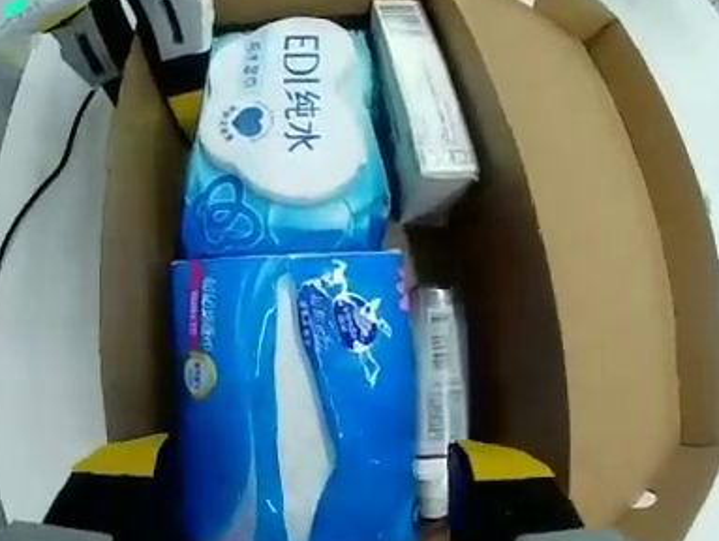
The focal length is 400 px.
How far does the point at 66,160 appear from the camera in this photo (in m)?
0.203

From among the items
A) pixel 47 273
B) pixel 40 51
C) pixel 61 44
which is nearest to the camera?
pixel 61 44

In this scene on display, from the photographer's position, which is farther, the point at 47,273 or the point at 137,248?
the point at 47,273

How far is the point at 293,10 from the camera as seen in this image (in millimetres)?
184

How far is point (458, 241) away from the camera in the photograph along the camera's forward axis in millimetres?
197

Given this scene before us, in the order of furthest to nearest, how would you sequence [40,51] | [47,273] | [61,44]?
1. [40,51]
2. [47,273]
3. [61,44]

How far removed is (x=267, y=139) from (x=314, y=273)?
0.060 m

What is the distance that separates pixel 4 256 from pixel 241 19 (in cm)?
21.7

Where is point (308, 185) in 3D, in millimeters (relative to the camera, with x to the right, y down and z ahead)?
(-20, -34, 154)

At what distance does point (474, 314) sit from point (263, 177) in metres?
0.115

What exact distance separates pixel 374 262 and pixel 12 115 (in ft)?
1.011

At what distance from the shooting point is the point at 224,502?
0.401 feet

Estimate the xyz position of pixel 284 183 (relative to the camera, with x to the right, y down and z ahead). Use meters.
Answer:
(-0.030, -0.035, 0.154)

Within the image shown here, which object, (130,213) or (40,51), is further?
(40,51)

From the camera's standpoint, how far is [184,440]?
130 millimetres

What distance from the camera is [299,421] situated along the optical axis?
0.444 ft

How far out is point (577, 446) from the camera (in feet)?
0.375

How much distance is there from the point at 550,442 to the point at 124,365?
6.04 inches

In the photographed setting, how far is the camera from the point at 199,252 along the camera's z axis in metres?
0.159

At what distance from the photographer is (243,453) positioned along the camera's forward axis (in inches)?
4.97

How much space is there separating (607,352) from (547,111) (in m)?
0.107

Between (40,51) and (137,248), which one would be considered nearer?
(137,248)

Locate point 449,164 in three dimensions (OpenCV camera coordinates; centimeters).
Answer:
(3.9, -4.4, 16.0)
